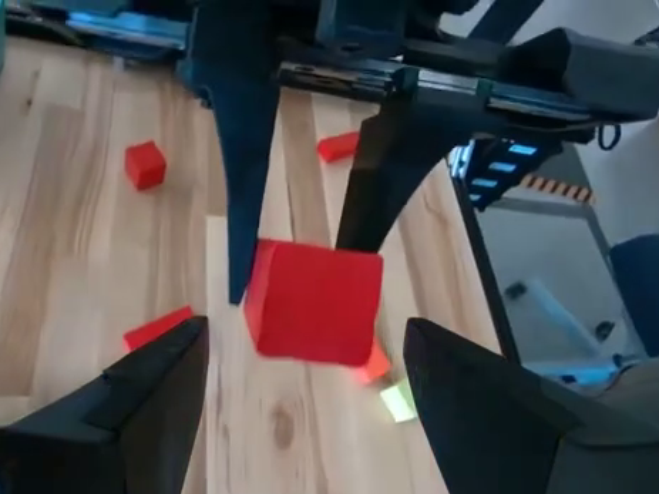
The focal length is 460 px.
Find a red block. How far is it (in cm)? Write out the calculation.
Pixel: (313, 298)
Endpoints: (303, 359), (319, 248)
Size in the image = sqrt((319 - 303)**2 + (359 - 248)**2) = 112 px
Physical size ~ 2.9 cm
Depth = focal length * physical size / size in the image = 460 * 2.9 / 112 = 11.9 cm
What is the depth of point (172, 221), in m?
0.449
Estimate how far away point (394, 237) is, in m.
0.523
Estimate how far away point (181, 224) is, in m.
0.450
